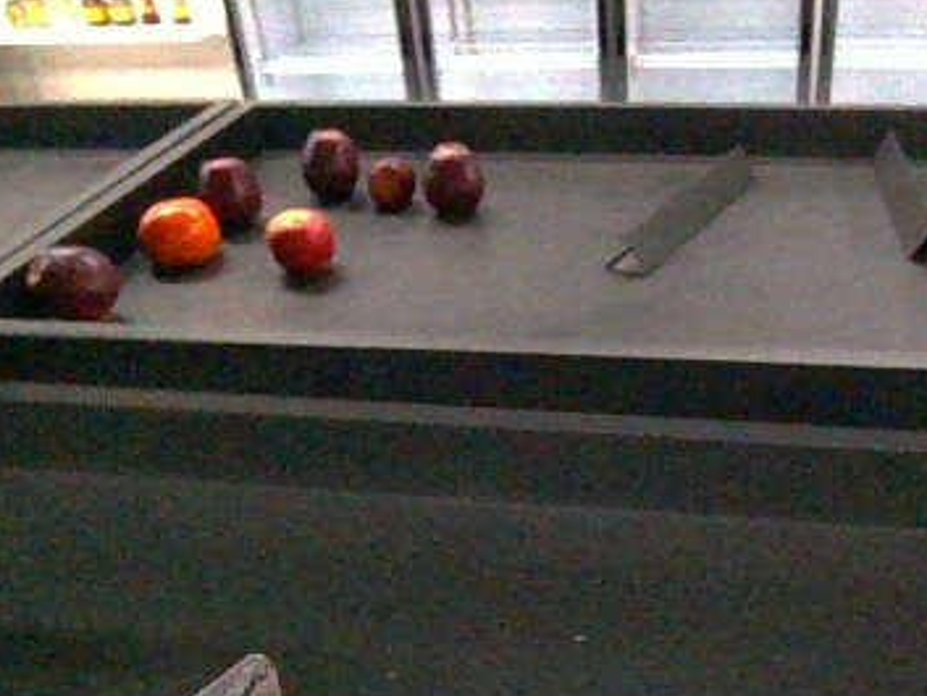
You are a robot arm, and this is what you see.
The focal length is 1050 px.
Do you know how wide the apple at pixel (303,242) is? approx. 7.2 cm
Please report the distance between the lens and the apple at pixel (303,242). approx. 116.1 cm
